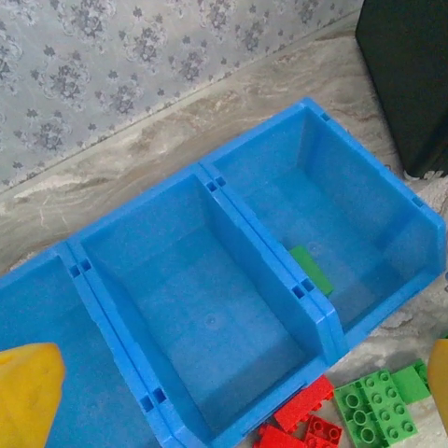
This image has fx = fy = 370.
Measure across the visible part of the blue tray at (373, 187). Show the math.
Real size ≈ 24.1 cm
Edges: (133, 201), (265, 419)
Size in pixels = √((265 − 133)² + (419 − 201)²) = 255 px
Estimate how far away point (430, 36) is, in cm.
39.3
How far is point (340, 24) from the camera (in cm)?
65.4
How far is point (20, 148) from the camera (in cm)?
49.5
